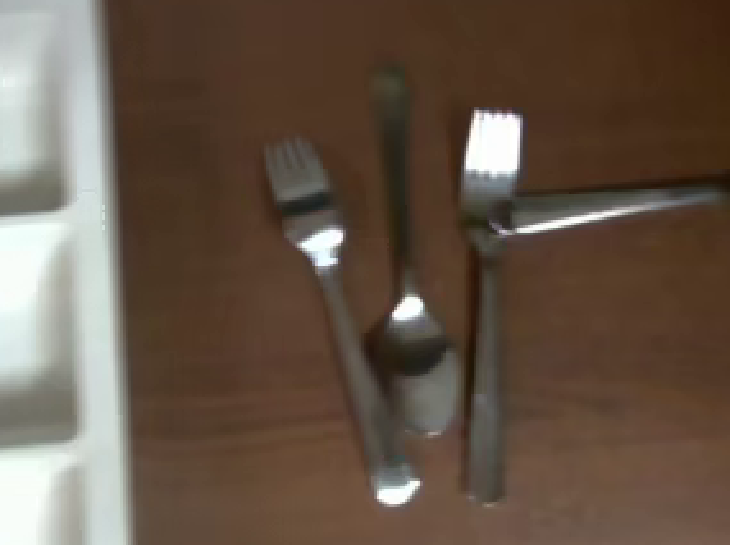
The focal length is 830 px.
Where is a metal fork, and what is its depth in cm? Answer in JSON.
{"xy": [495, 126], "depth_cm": 42.9}
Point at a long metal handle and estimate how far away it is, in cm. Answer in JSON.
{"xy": [393, 479], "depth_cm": 39.6}
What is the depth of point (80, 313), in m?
0.36
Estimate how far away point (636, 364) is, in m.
0.41
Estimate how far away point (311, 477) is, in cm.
39.7
